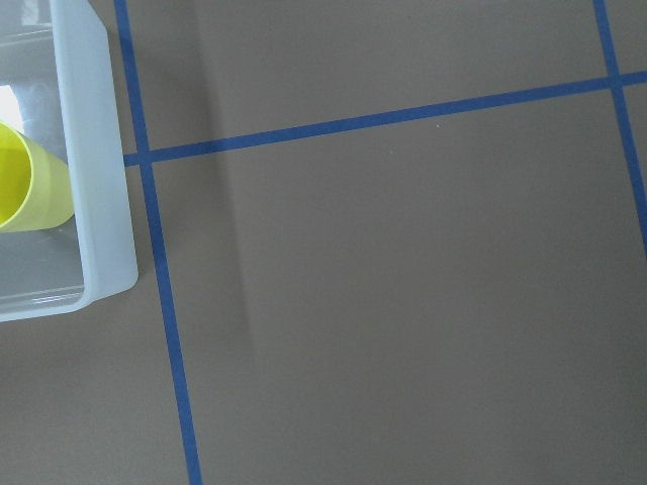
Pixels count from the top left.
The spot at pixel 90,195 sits 30.6 centimeters from the camera.
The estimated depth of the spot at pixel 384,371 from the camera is 38.5 centimeters.
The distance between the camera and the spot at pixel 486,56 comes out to 39.8 centimeters.
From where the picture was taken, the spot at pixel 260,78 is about 39.2 centimeters away.
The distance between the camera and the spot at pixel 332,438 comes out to 38.2 centimeters.
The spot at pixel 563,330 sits 39.0 centimeters from the camera.
